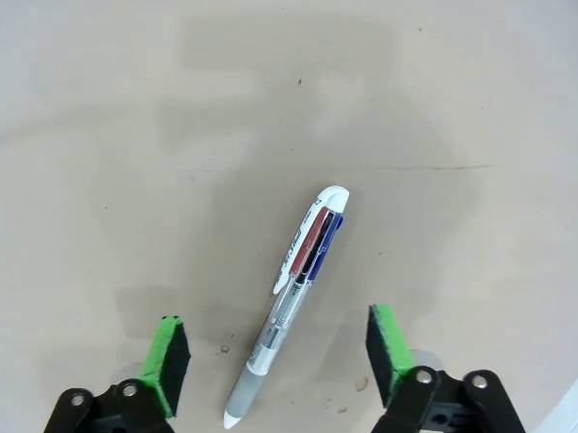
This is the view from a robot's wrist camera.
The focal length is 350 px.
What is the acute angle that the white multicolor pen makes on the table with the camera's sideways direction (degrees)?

70

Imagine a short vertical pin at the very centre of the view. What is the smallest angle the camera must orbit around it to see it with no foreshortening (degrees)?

69

